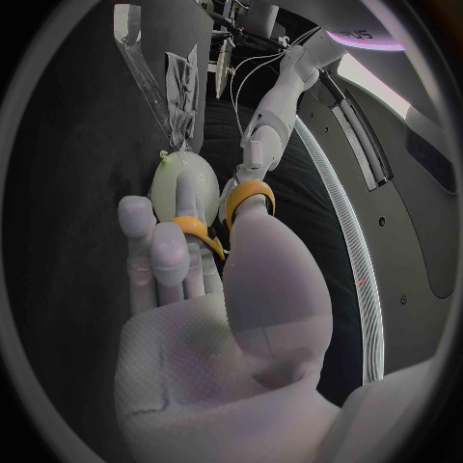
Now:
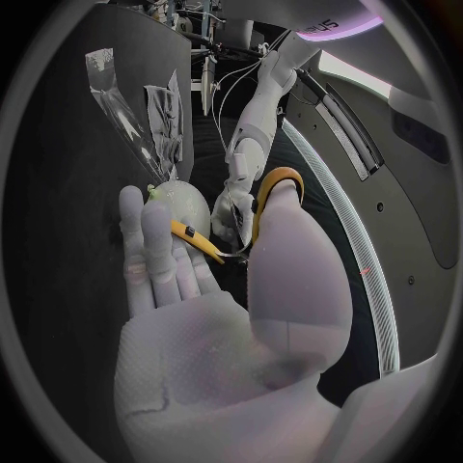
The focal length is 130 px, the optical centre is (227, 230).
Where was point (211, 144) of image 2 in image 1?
[221, 128]
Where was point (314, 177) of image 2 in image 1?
[320, 180]
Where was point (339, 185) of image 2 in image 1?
[344, 192]
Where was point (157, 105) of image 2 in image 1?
[176, 75]
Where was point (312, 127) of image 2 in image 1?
[323, 129]
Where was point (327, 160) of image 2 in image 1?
[335, 165]
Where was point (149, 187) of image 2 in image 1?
[162, 153]
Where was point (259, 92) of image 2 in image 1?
[281, 82]
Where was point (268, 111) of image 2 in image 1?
[289, 102]
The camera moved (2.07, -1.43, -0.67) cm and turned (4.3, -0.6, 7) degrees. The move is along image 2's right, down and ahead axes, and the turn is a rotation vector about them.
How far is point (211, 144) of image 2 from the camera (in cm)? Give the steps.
Same point in image 1: (221, 128)
Lens distortion: too large to triangulate
Depth ≈ 157.9 cm
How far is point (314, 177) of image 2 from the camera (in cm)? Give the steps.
Same point in image 1: (320, 180)
Lens distortion: too large to triangulate
Depth ≈ 159.5 cm
